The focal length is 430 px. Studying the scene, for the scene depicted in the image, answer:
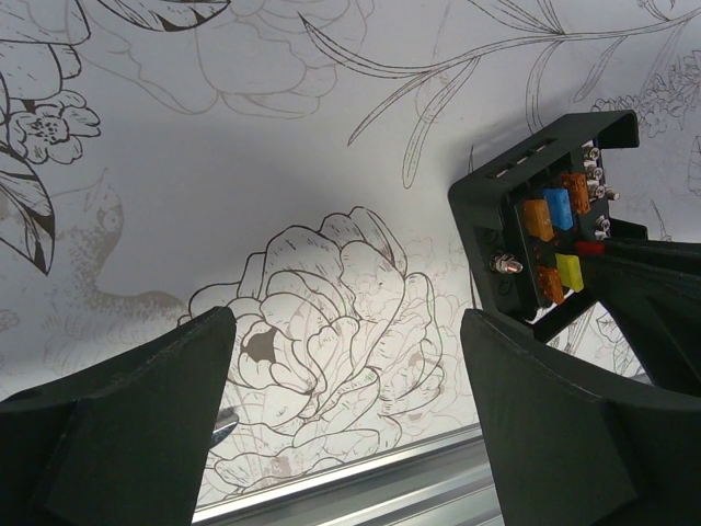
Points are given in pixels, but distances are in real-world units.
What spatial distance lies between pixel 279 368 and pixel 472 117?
0.141m

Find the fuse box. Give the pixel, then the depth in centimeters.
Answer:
(553, 225), 19.3 centimeters

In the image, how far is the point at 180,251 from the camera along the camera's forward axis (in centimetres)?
15.5

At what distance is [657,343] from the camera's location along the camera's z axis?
0.186m

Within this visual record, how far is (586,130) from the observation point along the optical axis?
0.639ft

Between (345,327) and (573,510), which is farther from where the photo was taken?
(345,327)

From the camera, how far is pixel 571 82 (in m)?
0.215

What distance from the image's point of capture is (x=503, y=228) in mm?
177

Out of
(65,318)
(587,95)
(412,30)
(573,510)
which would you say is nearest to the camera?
(573,510)

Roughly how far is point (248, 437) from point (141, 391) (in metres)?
0.112

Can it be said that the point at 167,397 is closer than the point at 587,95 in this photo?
Yes

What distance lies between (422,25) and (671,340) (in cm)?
16.5

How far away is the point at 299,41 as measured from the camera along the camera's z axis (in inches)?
6.05

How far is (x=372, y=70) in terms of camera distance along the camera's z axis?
16.8cm

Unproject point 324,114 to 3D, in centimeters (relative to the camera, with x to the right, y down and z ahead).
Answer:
(-1.0, -5.8, 16.5)

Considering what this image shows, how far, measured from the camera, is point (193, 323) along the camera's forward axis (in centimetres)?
12.6

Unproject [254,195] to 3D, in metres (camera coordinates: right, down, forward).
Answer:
(-0.036, -0.026, 0.161)

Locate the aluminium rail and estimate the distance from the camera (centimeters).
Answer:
(383, 482), 23.6 centimeters

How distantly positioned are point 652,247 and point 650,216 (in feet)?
0.364
